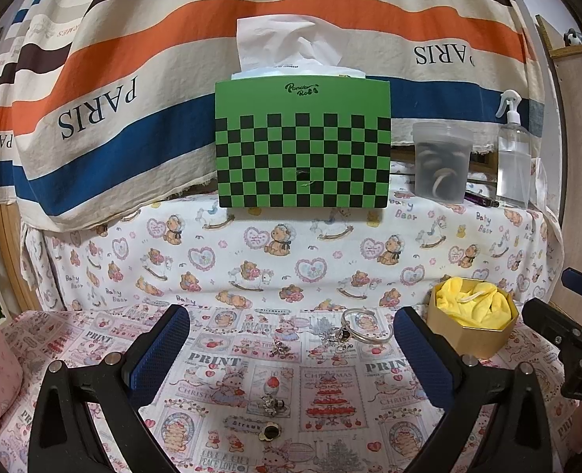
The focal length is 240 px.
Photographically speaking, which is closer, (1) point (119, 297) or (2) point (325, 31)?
(2) point (325, 31)

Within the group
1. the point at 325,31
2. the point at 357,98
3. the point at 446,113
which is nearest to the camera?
the point at 357,98

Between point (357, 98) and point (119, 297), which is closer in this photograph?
point (357, 98)

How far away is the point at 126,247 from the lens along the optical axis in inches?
10.85

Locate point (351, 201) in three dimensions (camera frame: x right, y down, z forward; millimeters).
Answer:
(60, -34, 232)

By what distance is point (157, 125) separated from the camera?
0.23 meters

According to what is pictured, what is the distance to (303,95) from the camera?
0.645 feet

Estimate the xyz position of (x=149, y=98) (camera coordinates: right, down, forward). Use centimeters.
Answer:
(-16.3, -16.0, 21.0)

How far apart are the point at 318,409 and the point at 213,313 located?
0.612ft

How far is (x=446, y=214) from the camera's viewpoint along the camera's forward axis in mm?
253

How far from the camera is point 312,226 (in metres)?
0.26

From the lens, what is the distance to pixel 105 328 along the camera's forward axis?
233mm

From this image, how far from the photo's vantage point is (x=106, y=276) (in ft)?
0.95

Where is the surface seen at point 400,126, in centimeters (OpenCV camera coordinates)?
(16.8, -16.8, 31.5)

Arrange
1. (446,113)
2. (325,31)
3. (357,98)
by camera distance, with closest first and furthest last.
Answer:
(357,98)
(325,31)
(446,113)

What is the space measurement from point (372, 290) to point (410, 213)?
0.347ft

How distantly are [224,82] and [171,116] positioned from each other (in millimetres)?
88

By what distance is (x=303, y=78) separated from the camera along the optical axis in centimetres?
19.1

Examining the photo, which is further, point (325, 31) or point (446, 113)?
point (446, 113)

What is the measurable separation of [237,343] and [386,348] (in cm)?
15.9

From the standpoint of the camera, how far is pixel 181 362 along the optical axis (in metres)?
0.20

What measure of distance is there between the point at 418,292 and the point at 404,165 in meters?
0.20

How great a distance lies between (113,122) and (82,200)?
0.11m
